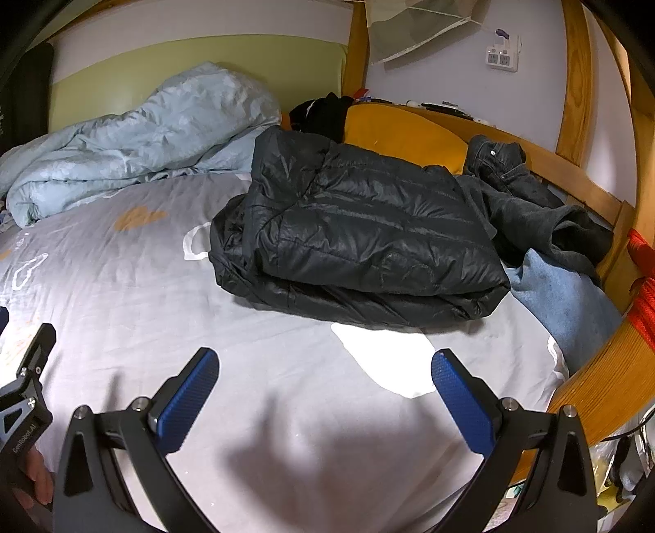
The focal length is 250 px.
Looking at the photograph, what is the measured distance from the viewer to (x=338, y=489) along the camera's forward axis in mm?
128

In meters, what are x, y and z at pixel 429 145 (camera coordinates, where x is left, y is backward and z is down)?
(-0.243, -0.497, -0.310)

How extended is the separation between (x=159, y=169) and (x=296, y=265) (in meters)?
0.65

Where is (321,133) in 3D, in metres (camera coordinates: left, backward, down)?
(0.016, -0.769, -0.498)

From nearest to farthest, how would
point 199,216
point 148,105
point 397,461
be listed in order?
1. point 397,461
2. point 199,216
3. point 148,105

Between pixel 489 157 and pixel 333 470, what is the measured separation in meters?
0.55

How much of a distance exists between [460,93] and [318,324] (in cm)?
81.4

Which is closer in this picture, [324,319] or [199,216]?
[324,319]

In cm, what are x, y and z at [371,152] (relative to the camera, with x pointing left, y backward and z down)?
(-5.7, -28.4, -15.6)

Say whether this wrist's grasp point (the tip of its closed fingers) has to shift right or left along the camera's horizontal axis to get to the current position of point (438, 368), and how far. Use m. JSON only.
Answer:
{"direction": "right", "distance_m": 0.051}

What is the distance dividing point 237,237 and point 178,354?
122 millimetres

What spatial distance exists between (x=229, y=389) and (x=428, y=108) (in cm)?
87.6

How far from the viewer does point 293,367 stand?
200 mm

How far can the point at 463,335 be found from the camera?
0.23 m

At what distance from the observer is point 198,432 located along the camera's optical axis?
0.15 metres

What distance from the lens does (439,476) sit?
0.419 feet

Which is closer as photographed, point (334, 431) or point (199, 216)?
point (334, 431)

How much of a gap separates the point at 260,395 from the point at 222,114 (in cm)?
69.5

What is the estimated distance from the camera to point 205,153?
1.938 ft

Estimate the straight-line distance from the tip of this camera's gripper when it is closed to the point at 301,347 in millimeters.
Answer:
92

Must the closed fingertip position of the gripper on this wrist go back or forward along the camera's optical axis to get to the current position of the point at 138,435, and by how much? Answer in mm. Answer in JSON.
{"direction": "back", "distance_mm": 82}

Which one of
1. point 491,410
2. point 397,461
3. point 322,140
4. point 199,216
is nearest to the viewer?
point 491,410

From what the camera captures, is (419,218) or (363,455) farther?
(419,218)

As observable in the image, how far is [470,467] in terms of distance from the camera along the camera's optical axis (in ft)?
0.42

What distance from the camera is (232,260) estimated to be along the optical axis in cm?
20.5

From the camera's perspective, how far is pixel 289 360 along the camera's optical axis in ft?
0.68

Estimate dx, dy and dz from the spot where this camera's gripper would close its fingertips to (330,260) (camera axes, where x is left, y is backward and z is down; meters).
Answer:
(-0.002, -0.059, -0.049)
